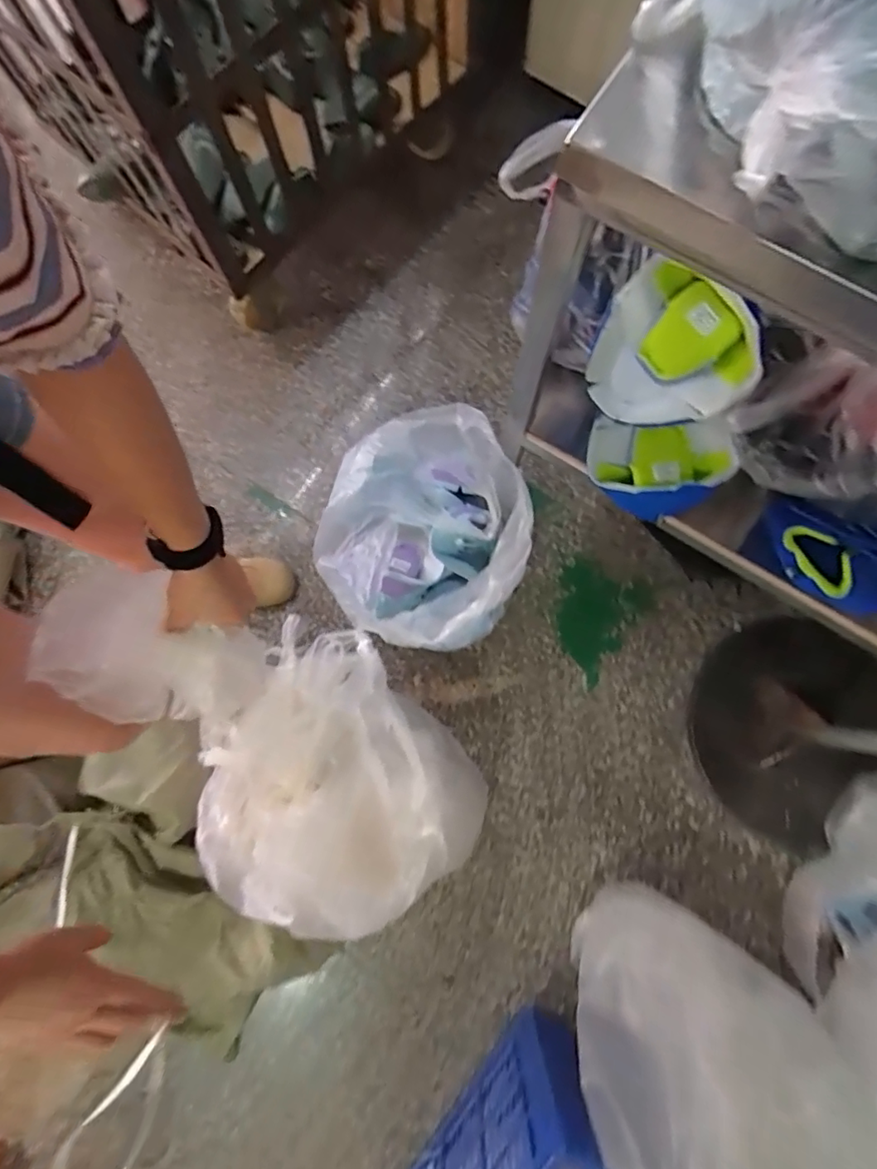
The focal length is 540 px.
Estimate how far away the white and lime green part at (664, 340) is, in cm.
62.4
